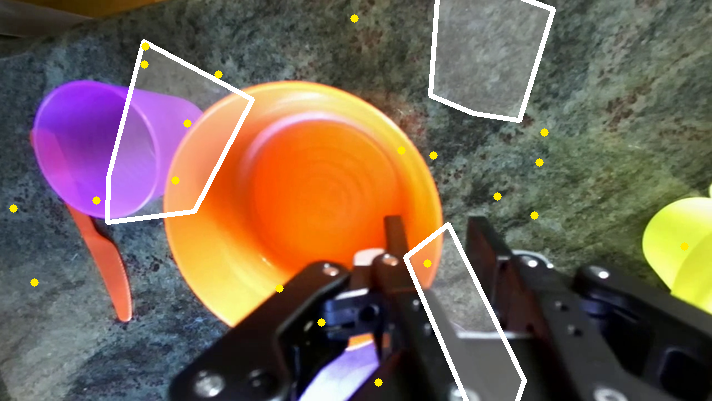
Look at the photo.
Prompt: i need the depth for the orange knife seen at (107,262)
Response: The orange knife seen at (107,262) sits 35 cm from the camera.

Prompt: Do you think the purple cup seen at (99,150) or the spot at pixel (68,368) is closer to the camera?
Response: Of the purple cup seen at (99,150) and the spot at pixel (68,368), the camera is closer to the purple cup seen at (99,150).

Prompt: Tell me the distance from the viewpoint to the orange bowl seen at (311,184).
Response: Along the camera's viewing axis, the orange bowl seen at (311,184) is 21 cm out.

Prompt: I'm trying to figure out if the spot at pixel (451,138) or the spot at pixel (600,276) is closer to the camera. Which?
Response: Between the spot at pixel (451,138) and the spot at pixel (600,276), the one more in the foreground is the spot at pixel (600,276).

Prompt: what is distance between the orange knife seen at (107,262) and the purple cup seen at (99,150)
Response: A string stretched from the orange knife seen at (107,262) to the purple cup seen at (99,150) would measure 12 cm.

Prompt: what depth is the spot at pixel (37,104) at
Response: The z-distance from the camera to the spot at pixel (37,104) is 32 cm.

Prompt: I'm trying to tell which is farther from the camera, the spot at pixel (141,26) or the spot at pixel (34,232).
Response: Ranking the spot at pixel (141,26) and the spot at pixel (34,232) by depth, the farther comes out as the spot at pixel (34,232).

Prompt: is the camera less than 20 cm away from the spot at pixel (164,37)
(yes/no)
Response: No.

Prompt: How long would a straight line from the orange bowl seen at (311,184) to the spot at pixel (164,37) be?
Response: The direct distance between the orange bowl seen at (311,184) and the spot at pixel (164,37) works out to 18 cm.

